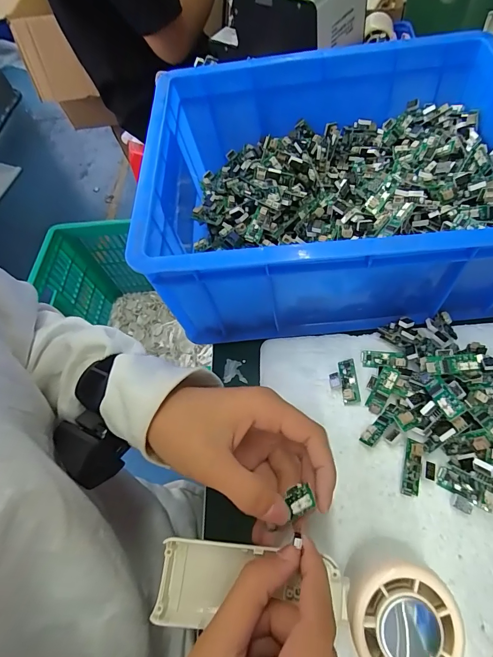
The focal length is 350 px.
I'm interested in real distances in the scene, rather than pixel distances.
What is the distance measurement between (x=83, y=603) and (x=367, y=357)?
0.268 meters

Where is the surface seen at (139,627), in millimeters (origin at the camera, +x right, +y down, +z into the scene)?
(-73, 215, 274)

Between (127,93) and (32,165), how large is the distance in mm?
1352

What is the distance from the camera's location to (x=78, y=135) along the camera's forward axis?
1786mm

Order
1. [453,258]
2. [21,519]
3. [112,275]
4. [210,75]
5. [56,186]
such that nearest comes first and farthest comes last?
1. [21,519]
2. [453,258]
3. [210,75]
4. [112,275]
5. [56,186]

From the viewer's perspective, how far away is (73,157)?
5.828 ft

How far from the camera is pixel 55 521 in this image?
230 mm

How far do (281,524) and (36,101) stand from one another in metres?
2.751

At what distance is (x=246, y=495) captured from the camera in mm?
211

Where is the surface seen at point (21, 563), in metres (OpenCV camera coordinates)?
(-0.121, 0.130, 0.219)

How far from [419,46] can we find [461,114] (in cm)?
7.8

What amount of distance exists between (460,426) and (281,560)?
155mm

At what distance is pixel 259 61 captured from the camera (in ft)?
1.132

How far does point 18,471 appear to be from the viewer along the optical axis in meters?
0.211

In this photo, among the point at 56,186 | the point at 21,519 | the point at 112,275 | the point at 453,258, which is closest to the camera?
the point at 21,519

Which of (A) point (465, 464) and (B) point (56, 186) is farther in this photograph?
(B) point (56, 186)

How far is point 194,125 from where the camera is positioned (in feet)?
1.322

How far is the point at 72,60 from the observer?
104.2 cm

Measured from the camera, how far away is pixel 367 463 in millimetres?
263

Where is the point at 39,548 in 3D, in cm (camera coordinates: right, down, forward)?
(-11.5, 12.6, 22.5)

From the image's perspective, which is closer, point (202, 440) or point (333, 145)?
point (202, 440)

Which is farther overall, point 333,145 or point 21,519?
point 333,145

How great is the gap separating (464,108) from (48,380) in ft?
1.566
